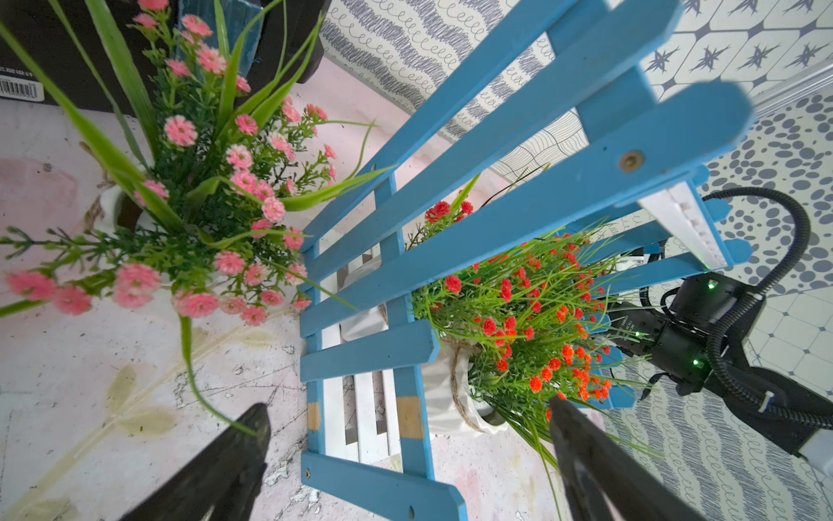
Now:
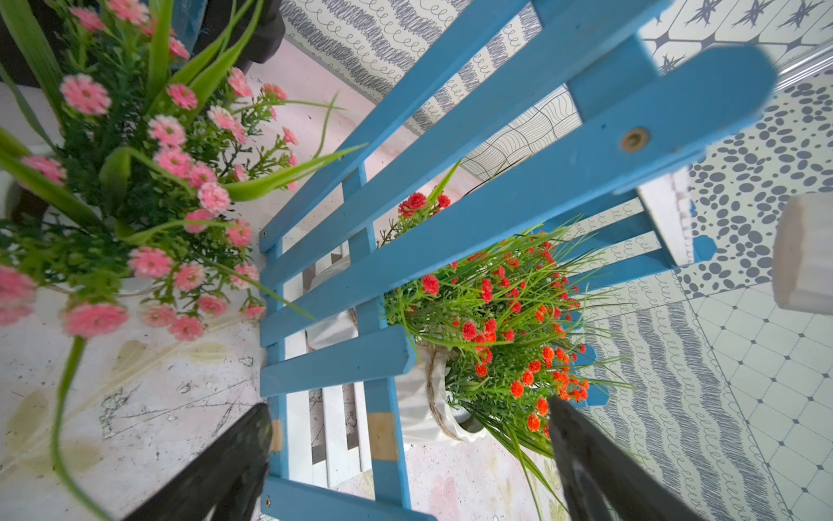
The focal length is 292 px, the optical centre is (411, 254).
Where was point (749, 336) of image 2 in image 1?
[801, 345]
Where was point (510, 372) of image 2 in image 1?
[530, 368]
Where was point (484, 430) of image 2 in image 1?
[506, 424]
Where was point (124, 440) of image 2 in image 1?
[192, 411]
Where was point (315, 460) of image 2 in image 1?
[348, 441]
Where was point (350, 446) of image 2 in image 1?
[379, 431]
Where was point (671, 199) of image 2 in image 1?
[676, 209]
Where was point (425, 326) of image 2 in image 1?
[449, 323]
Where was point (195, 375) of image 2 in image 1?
[247, 359]
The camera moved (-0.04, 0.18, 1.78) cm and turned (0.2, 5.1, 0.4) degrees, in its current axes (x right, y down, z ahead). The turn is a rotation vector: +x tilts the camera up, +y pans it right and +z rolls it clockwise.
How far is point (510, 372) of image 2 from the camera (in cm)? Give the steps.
Same point in image 1: (530, 368)
Lens distortion: small
Corrected for the turn = (530, 368) rotated by (-0.2, -5.1, -0.4) degrees = (502, 365)
Disparity in x = 502 - 510 = -8 px, too small to triangulate
Depth by eye ≈ 20.5 cm
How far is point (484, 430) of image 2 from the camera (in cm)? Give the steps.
Same point in image 1: (506, 424)
Lens distortion: small, but non-square pixels can throw off triangulation
Depth by eye ≈ 24.9 cm
